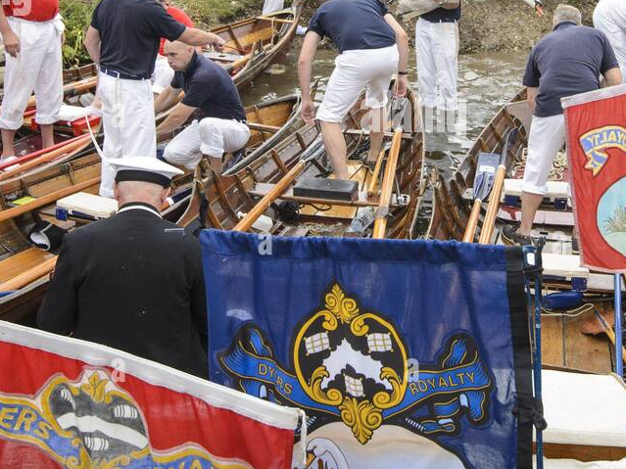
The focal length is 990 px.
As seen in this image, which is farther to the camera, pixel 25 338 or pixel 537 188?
pixel 537 188

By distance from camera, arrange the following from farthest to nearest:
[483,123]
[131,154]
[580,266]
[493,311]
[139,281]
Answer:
[483,123]
[131,154]
[580,266]
[139,281]
[493,311]

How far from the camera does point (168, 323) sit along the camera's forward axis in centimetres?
507

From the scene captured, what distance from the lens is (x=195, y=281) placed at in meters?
5.12

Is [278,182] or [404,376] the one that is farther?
[278,182]

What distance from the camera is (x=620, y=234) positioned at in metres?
6.86

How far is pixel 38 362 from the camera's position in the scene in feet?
14.2

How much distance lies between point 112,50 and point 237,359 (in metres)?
5.51

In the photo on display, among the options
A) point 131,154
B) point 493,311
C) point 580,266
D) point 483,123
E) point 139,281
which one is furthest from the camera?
point 483,123

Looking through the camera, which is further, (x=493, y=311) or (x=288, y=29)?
(x=288, y=29)

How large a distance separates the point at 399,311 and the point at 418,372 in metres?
0.28

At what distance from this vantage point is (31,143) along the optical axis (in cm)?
1172

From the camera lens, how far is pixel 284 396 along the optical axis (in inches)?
181

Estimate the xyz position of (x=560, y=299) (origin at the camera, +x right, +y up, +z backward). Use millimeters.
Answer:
(2025, -533, -7990)

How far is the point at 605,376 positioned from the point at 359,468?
2.13 meters

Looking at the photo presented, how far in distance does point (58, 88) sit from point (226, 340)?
23.5 ft

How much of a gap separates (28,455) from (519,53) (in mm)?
15445

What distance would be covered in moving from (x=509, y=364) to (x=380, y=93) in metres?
6.69

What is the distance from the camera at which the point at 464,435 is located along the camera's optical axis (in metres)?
4.33

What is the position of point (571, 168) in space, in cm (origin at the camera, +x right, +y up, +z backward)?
(189, 48, -708)

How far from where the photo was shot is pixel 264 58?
620 inches

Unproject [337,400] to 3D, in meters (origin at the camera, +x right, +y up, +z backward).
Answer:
(0.11, -0.74, -4.48)

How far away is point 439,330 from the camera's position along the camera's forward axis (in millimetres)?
4297
